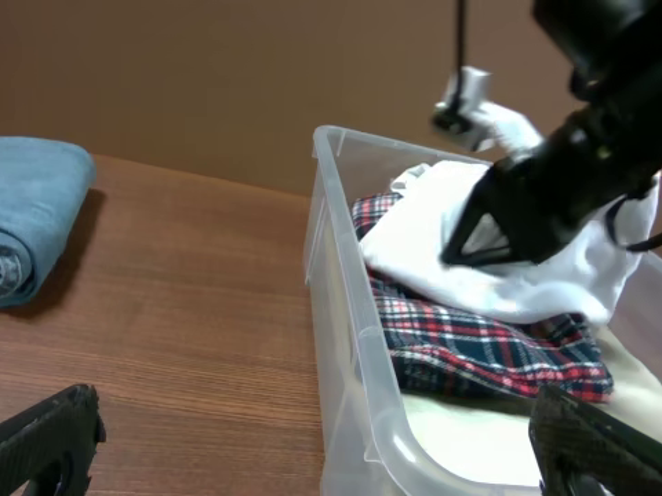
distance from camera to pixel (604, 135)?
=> 0.257 m.
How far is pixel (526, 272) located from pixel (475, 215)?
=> 0.055 m.
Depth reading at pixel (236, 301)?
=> 0.393 m.
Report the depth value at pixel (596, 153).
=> 0.261 m.
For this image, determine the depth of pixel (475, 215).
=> 0.326 m.
